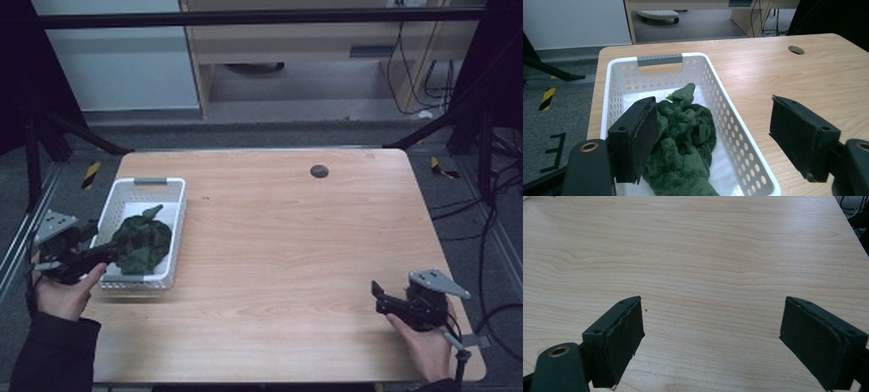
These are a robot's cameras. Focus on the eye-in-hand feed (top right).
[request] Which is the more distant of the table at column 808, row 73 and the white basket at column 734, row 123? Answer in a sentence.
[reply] Of the pair the table at column 808, row 73 and the white basket at column 734, row 123, the one farther out is the table.
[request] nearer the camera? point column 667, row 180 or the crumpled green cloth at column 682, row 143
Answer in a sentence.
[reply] Out of point column 667, row 180 and the crumpled green cloth at column 682, row 143, closest to the camera is point column 667, row 180.
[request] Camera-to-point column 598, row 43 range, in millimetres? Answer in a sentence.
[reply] The distance from the camera to point column 598, row 43 is 1344 mm.
